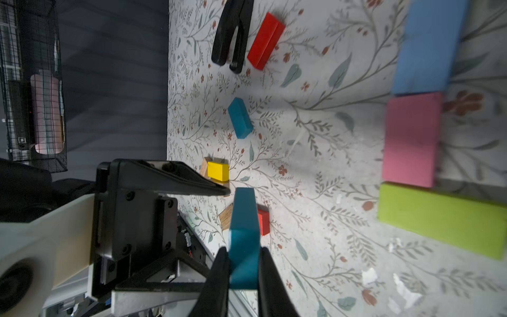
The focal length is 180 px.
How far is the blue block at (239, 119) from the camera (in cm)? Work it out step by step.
Actual size: about 6.3 cm
Edges: (233, 100), (246, 136)
Apparent size = sqrt((246 - 233)^2 + (136 - 100)^2) = 38 px
Distance from the camera = focal length * actual size / apparent size = 180 * 6.3 / 38 = 29.8 cm
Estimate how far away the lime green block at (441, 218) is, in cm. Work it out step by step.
Actual size: about 3.0 cm
Edges: (437, 240), (447, 194)
Apparent size = sqrt((447 - 437)^2 + (240 - 194)^2) = 47 px
Distance from the camera = focal length * actual size / apparent size = 180 * 3.0 / 47 = 11.5 cm
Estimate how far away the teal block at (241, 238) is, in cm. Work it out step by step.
Actual size: about 1.4 cm
Edges: (229, 238), (260, 238)
Apparent size = 260 - 229 = 31 px
Distance from the camera = focal length * actual size / apparent size = 180 * 1.4 / 31 = 8.1 cm
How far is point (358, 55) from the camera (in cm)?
16.6
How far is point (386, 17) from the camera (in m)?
0.148
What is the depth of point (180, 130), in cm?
55.0
